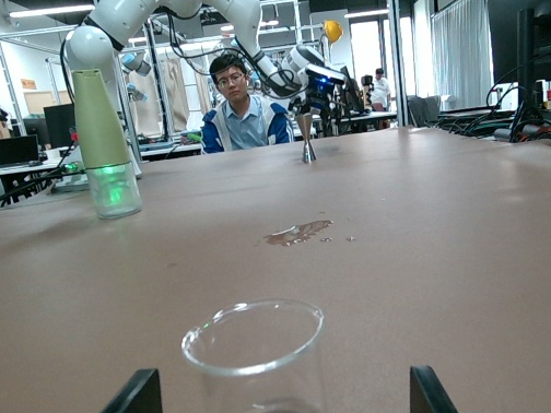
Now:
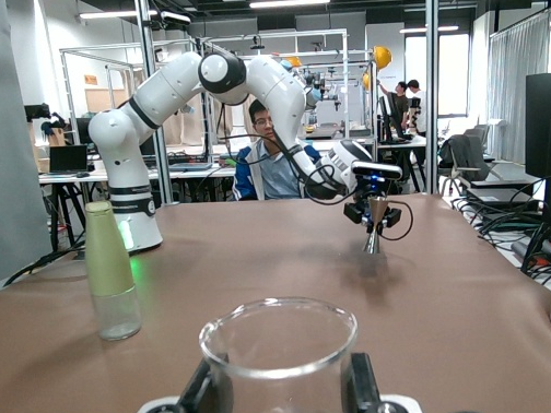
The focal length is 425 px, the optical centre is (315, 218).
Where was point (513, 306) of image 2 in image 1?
[513, 154]
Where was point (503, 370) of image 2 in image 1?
[523, 175]
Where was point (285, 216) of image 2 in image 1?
[264, 152]
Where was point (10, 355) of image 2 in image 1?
[0, 238]
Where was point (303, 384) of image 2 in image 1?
moved
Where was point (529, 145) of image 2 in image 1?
[496, 54]
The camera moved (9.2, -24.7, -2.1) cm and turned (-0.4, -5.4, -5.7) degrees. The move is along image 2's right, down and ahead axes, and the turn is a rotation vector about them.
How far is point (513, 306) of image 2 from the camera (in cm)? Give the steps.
In image 1: (513, 154)
Lens distortion: small
Corrected for the turn = (513, 154) rotated by (0.4, 5.4, 5.7) degrees = (570, 171)
Disparity in y = 171 - 306 = -135 px
Pixels from centre = 171 - 218 = -47 px
Depth = (focal length * move down - pixels from centre * move ahead) / disparity = (425 * (-24.7) - (-47) * (-2.1)) / (-135) = (-10497.5 - 98.7) / (-135) = -10596.2 / (-135) = 78.5 cm
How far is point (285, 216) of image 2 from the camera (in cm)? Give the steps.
In image 1: (264, 152)
Lens distortion: small
Corrected for the turn = (264, 152) rotated by (0.4, 5.4, 5.7) degrees = (311, 147)
Disparity in y = 147 - 216 = -69 px
Pixels from centre = 147 - 218 = -71 px
Depth = (focal length * move down - pixels from centre * move ahead) / disparity = (425 * (-24.7) - (-71) * (-2.1)) / (-69) = (-10497.5 - 149.1) / (-69) = -10646.6 / (-69) = 154.3 cm
